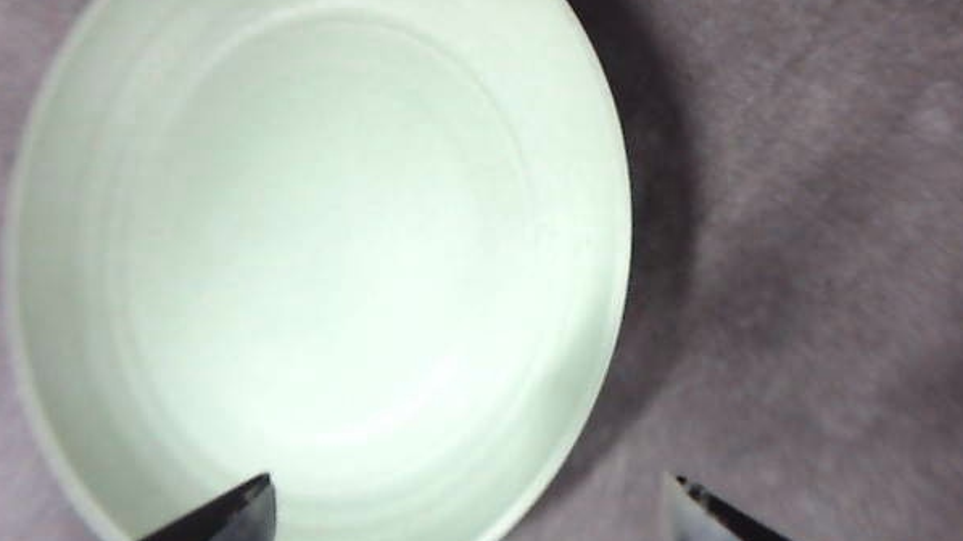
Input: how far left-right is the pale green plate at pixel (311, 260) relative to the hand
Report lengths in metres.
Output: 0.053 metres left, approximately.
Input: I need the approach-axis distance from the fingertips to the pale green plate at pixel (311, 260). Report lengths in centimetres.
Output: Approx. 10.5 centimetres.
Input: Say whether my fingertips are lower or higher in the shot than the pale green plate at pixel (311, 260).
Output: The fingertips are lower in the shot.
